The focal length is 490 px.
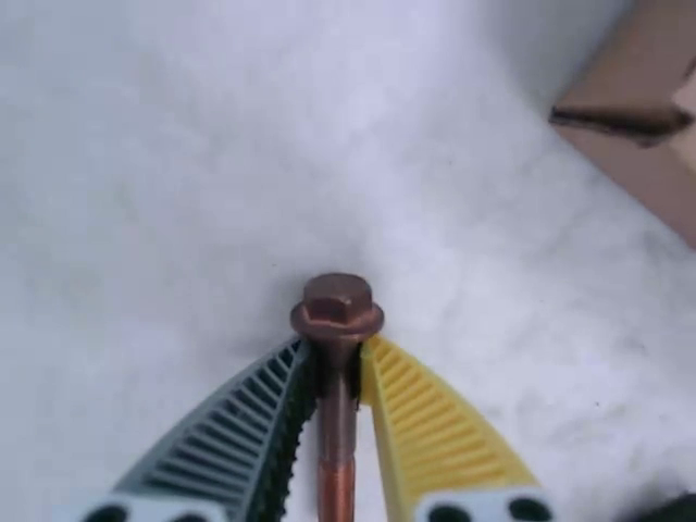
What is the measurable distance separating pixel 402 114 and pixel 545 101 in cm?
3.3

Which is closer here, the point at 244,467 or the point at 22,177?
the point at 244,467

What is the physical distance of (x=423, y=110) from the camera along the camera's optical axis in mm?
111

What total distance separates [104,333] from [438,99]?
0.097 m

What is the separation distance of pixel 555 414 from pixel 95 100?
5.39 inches

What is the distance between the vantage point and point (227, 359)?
0.124m

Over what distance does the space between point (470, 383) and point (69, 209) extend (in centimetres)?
10.7

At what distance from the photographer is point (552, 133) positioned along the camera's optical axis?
114 millimetres

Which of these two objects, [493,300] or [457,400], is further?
[493,300]

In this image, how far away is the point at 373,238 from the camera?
0.118m

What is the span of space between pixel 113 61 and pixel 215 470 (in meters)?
0.086

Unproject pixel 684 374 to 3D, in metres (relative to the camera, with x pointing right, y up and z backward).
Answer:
(0.090, -0.030, -0.132)

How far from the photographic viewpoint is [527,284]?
12.3cm

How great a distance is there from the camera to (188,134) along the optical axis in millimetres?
110

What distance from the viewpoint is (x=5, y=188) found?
0.364ft

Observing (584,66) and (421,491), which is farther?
(584,66)

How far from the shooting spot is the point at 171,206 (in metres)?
0.114

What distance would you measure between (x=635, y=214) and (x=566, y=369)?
4.3 centimetres

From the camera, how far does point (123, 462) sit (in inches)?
5.10

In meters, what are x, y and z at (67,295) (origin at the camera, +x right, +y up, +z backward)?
(-0.067, -0.008, -0.118)

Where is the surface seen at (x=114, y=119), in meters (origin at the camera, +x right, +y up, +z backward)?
(-0.052, 0.031, -0.109)
